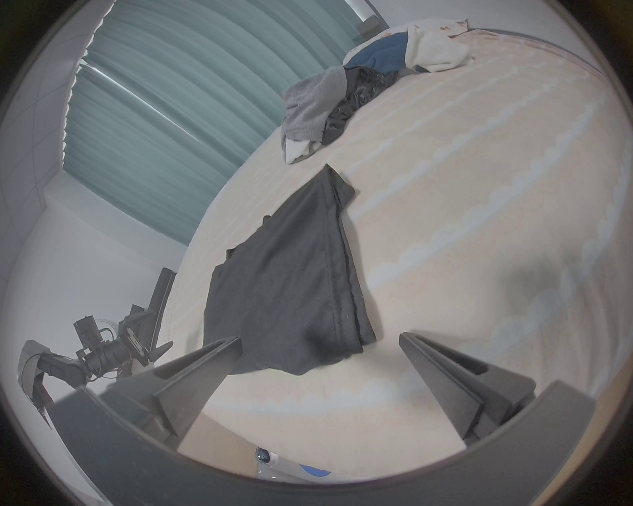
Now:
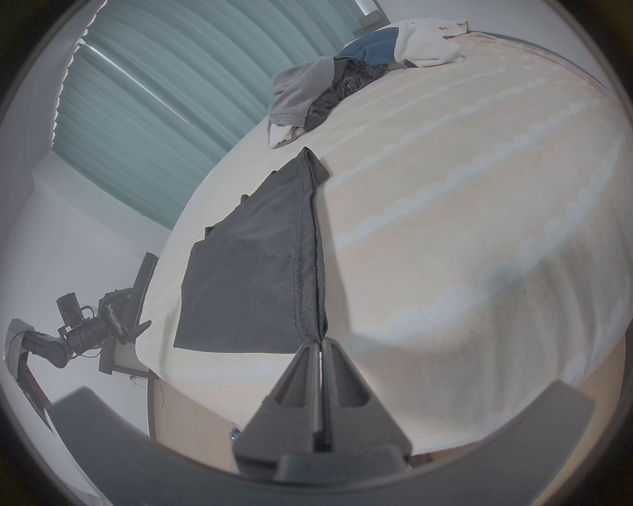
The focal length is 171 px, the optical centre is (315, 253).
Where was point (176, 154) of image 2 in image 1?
[187, 171]
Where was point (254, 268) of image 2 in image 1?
[290, 299]
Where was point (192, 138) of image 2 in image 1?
[203, 155]
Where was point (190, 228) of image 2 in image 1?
[208, 246]
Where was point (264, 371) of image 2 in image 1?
[309, 407]
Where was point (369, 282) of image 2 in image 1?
[422, 317]
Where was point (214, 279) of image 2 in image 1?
[243, 307]
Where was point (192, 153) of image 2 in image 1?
[203, 169]
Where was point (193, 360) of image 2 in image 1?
[223, 388]
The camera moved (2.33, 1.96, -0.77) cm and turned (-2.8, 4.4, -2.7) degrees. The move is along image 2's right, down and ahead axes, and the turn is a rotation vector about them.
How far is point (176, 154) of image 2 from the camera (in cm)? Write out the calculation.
In image 1: (187, 171)
Lens distortion: too large to triangulate
Depth by eye ≈ 129.1 cm
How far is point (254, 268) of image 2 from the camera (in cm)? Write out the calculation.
In image 1: (290, 299)
Lens distortion: small
Without the rotation = (290, 299) rotated by (2.8, -4.4, 2.7) degrees = (275, 289)
Disparity in x = 275 − 254 = 21 px
Pixels from centre = 275 − 315 = -40 px
Depth = (focal length × move right − pixels from centre × move ahead) / disparity = (171 × 2.33 − (-40) × (-0.77)) / 21 = (398.43 − 30.8) / 21 = 367.63 / 21 = 17.5 cm
